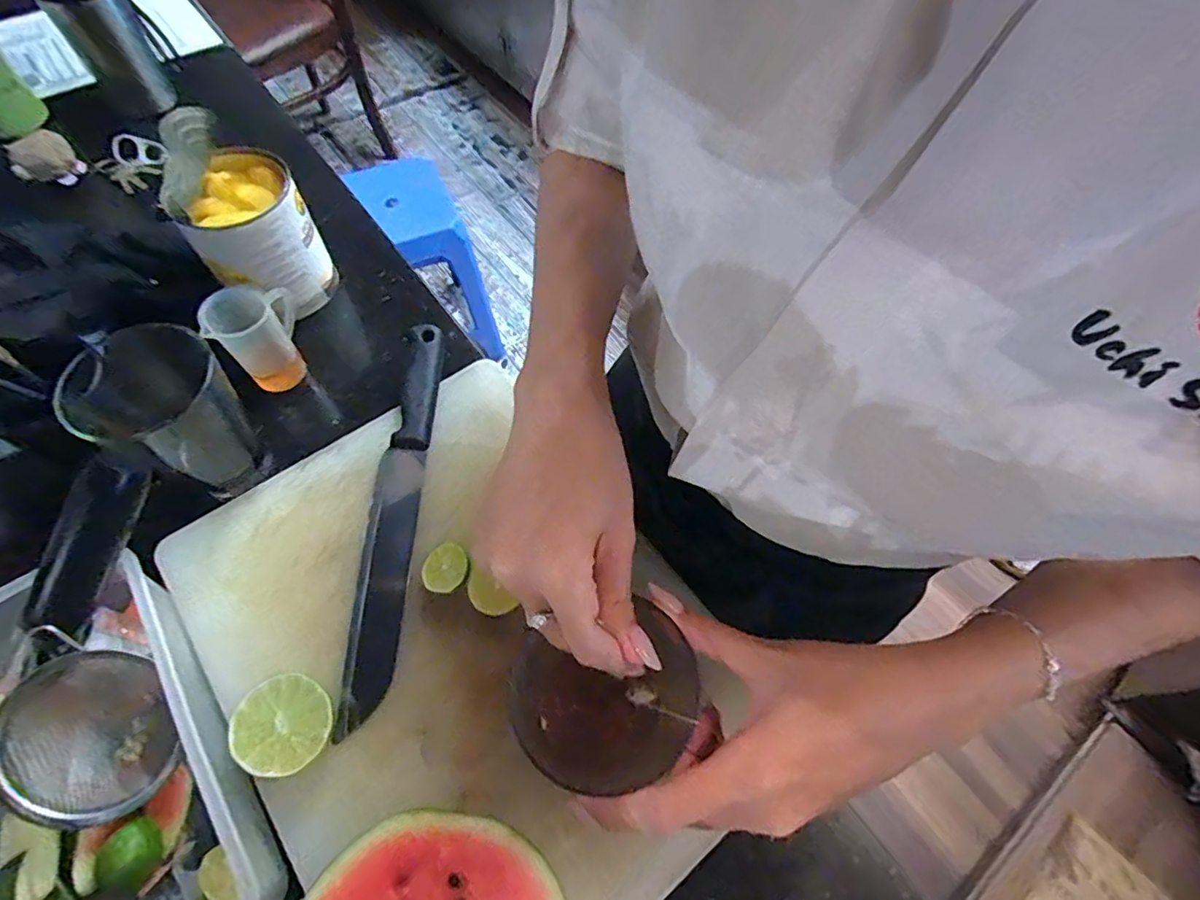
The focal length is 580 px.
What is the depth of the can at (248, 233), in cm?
53.1
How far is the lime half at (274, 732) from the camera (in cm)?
35.8
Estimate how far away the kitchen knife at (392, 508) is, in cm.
44.6
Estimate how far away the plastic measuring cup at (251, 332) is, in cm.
49.0
